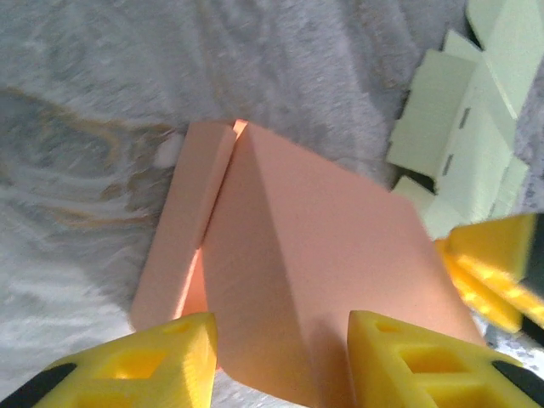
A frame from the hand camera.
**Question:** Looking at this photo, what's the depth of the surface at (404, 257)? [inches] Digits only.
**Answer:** 6.2

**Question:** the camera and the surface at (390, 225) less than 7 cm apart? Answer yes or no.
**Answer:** no

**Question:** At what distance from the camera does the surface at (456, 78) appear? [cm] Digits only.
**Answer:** 25.7

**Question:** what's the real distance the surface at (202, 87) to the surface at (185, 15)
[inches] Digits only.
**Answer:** 1.2

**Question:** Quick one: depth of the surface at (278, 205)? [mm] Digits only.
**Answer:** 115

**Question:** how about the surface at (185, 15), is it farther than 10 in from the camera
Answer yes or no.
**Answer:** no

